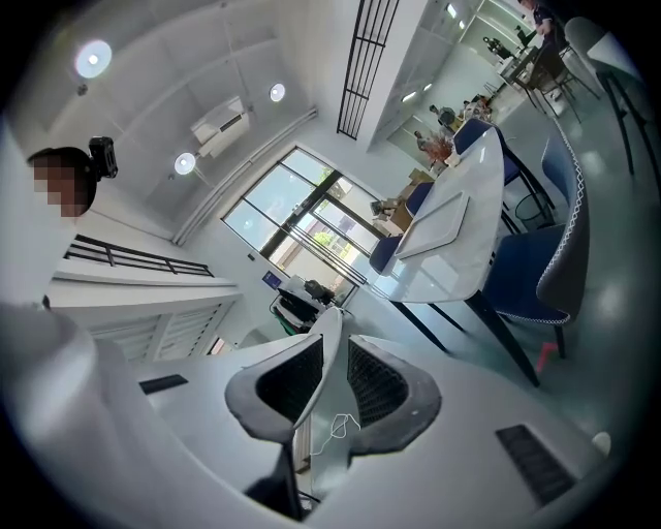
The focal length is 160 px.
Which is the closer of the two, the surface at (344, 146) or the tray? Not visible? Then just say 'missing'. the tray
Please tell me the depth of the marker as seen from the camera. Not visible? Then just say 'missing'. missing
